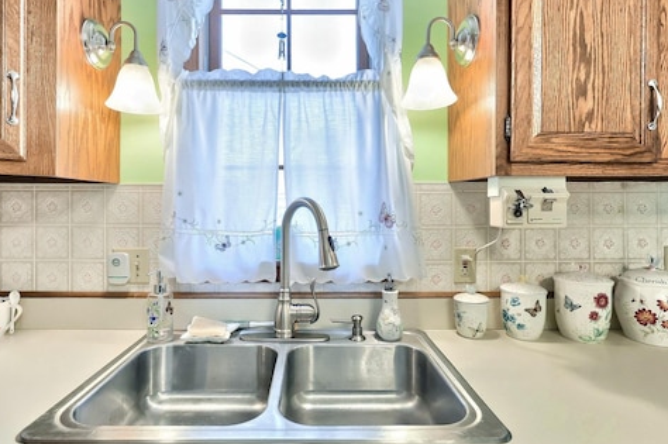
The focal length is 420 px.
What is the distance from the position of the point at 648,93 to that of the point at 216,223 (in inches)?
47.3

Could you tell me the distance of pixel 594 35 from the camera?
0.99 metres

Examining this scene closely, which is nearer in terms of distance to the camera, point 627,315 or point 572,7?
point 572,7

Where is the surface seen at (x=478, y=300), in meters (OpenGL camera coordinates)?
(0.42, -0.23, -1.23)

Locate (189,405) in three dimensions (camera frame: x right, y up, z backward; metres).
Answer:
(-0.40, -0.51, -1.18)

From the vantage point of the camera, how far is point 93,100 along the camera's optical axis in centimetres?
121

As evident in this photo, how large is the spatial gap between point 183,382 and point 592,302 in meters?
1.18

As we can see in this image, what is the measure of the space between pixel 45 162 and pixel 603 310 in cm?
153

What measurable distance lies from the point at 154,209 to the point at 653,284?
1.50 metres

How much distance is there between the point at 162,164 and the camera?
53.7 inches

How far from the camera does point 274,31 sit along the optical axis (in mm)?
1411

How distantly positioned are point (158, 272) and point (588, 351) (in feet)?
4.01

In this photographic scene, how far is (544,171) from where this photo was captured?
3.32 ft

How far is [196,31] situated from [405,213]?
2.77ft

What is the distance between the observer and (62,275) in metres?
1.35

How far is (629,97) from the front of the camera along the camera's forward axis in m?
1.00

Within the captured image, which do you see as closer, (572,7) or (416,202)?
(572,7)

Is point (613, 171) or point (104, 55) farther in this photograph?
point (104, 55)

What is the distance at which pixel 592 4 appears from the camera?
38.9 inches

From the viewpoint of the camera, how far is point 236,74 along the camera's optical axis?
1313 millimetres

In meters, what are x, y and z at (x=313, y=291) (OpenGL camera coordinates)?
(-0.06, -0.21, -1.26)
